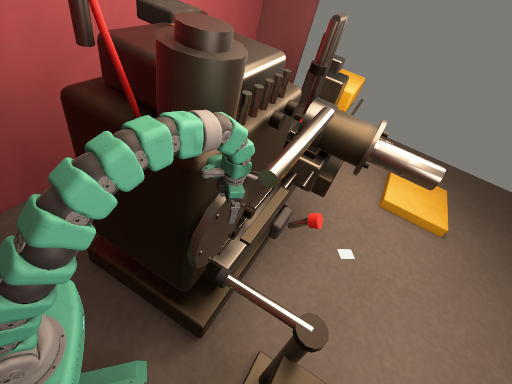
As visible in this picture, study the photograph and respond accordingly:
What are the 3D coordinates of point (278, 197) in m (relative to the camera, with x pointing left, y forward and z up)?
(-0.133, 1.666, -0.033)

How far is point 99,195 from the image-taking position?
0.47 metres

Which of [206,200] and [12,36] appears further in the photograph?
[12,36]

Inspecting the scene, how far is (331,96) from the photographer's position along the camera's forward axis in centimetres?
279.1

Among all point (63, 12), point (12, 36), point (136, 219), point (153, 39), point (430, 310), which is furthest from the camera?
point (430, 310)

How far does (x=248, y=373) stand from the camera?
1642 millimetres

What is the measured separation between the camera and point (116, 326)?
5.615ft

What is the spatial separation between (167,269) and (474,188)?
4.29m

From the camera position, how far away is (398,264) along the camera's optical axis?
2.58 meters

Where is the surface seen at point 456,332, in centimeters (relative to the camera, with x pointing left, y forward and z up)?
(-156.7, 220.0, -109.8)

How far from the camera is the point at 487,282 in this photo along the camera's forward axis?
2664 millimetres

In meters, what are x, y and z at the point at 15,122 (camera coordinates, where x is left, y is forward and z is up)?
(1.600, 1.872, 0.462)

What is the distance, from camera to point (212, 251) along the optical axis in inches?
53.25

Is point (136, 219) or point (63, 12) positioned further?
point (63, 12)

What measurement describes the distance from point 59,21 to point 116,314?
6.260 feet

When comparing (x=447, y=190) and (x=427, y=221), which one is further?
(x=447, y=190)

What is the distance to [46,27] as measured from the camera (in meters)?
1.77

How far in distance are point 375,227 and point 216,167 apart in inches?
98.22

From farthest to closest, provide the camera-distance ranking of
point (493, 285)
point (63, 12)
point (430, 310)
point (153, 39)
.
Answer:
point (493, 285), point (430, 310), point (63, 12), point (153, 39)

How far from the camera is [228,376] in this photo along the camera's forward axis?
165.1cm

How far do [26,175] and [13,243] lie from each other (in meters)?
2.13

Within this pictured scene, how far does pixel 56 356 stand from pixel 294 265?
6.095 feet

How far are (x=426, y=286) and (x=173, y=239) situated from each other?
229.3cm
